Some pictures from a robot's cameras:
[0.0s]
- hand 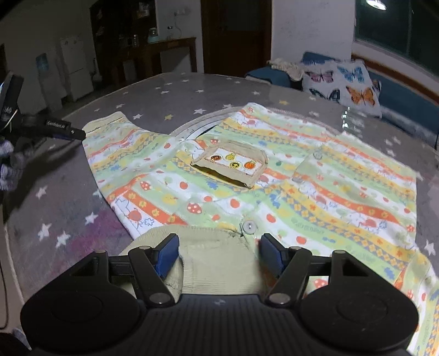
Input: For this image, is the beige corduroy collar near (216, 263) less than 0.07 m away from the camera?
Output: No
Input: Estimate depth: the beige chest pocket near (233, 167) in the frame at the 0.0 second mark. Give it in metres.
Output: 0.241 m
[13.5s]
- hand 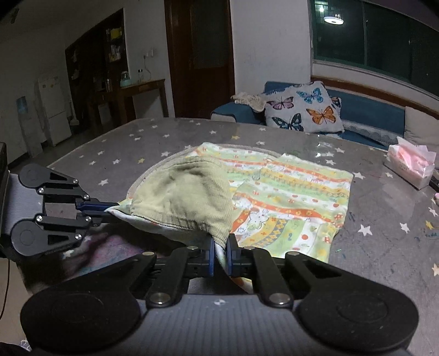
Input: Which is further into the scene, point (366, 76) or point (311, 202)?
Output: Point (366, 76)
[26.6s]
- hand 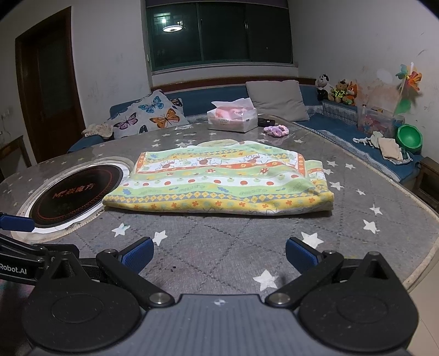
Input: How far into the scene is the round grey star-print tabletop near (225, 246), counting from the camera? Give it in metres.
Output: 0.200 m
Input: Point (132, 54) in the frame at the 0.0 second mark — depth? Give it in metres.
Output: 1.685 m
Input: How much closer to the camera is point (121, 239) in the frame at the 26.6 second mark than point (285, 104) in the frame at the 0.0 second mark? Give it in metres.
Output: 0.178 m
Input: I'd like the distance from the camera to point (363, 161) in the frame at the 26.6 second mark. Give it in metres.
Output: 0.332 m
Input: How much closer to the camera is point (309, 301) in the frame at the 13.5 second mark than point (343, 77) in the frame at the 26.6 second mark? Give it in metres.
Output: 1.625 m
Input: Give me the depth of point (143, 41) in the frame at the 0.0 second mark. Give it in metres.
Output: 1.941 m
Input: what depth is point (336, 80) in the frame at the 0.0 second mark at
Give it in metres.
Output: 1.099 m
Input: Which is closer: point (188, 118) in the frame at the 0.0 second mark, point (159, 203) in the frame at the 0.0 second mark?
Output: Point (159, 203) in the frame at the 0.0 second mark
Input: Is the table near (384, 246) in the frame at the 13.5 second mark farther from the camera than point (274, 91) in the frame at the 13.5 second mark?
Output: No
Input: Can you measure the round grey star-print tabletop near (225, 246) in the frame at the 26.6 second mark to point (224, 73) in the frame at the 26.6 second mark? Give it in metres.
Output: 2.520 m
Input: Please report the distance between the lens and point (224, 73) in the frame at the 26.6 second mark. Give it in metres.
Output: 2.230 m
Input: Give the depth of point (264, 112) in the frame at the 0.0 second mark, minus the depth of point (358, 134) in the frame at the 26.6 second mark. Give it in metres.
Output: -1.034 m
